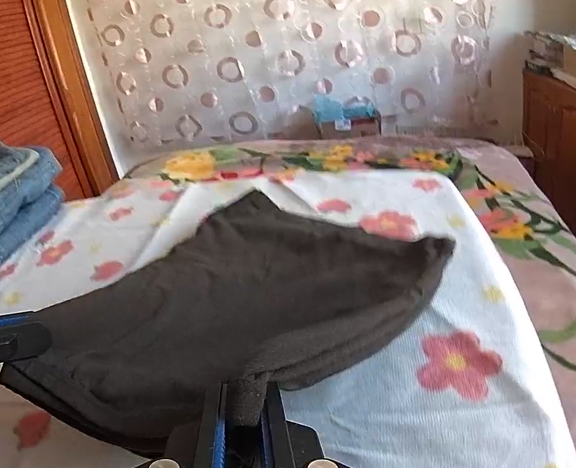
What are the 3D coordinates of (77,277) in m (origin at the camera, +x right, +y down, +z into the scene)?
(-0.228, 0.042, 0.393)

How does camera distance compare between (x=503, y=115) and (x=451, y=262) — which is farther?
(x=503, y=115)

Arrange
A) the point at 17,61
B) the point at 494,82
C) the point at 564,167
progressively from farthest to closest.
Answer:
the point at 494,82
the point at 564,167
the point at 17,61

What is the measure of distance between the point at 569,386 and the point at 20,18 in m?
1.698

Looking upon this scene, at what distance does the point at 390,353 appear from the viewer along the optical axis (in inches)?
9.45

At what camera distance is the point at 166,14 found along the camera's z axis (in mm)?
1858

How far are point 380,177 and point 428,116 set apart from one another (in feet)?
5.378

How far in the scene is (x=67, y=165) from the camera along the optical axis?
126.2 cm

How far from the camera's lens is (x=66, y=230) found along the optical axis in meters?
0.502

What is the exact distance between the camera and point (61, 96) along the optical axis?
1.218 m

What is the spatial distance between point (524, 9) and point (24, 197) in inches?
88.02

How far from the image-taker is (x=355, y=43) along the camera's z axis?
1.849 m

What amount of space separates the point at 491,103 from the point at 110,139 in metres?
2.181

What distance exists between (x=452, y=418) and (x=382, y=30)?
1.988 meters

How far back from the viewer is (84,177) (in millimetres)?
1351

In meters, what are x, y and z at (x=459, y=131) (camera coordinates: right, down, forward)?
(0.895, -0.550, 1.912)

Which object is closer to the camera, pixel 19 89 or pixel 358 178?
pixel 358 178

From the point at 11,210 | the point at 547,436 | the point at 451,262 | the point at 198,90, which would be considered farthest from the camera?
the point at 198,90

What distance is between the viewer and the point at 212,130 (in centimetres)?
216.9

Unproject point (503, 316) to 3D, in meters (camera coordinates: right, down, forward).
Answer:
(0.161, 0.054, 0.263)

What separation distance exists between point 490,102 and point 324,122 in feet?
2.922

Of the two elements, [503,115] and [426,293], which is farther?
[503,115]

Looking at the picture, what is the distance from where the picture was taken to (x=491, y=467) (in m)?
0.158
